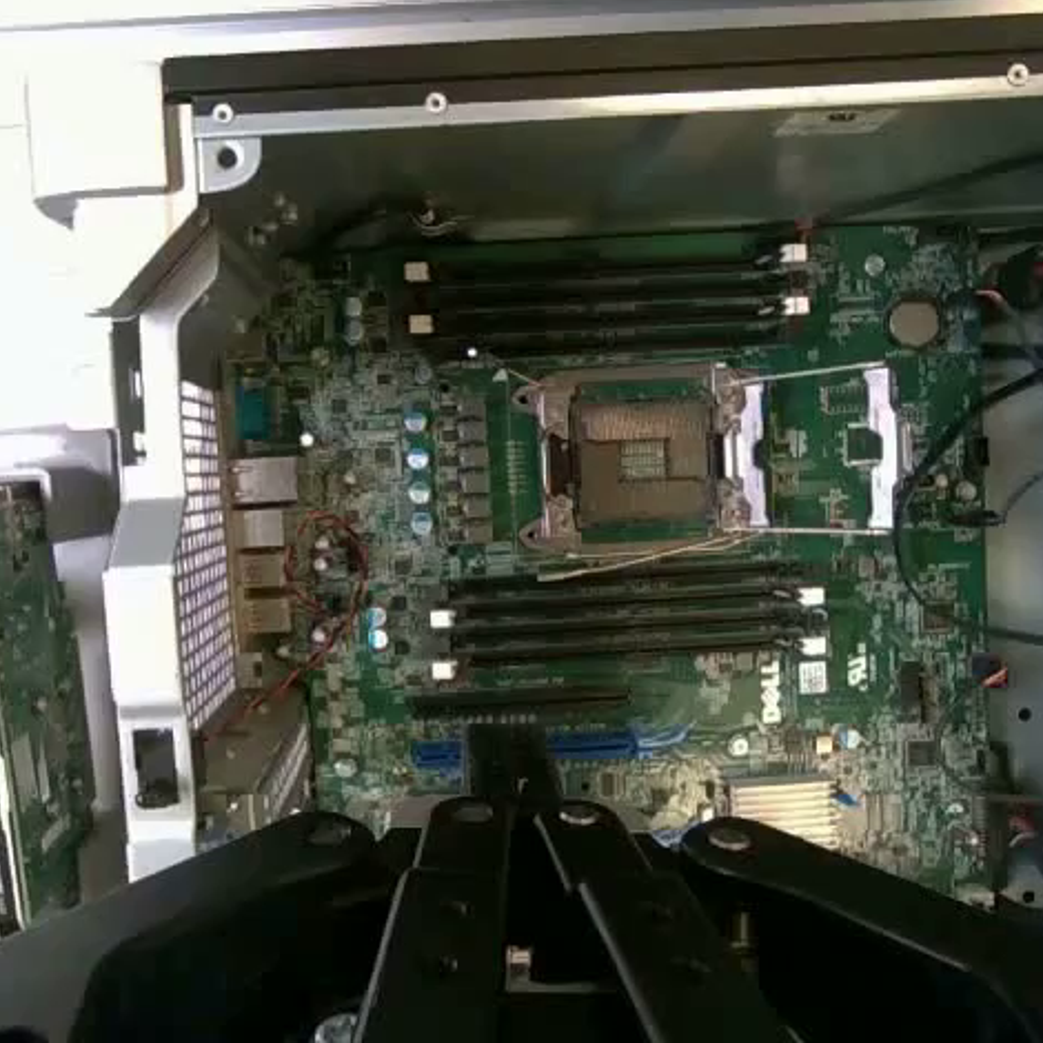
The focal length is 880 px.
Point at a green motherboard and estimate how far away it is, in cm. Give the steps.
Location: (604, 464)
Opposite edges: (271, 576), (981, 561)
Apparent size = sqrt((981 - 271)^2 + (576 - 561)^2) = 710 px
Actual size ≈ 29.1 cm
Distance = focal length * actual size / apparent size = 880 * 29.1 / 710 = 36.1 cm
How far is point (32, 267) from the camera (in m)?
0.37
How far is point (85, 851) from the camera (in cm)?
34.6
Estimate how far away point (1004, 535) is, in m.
0.37
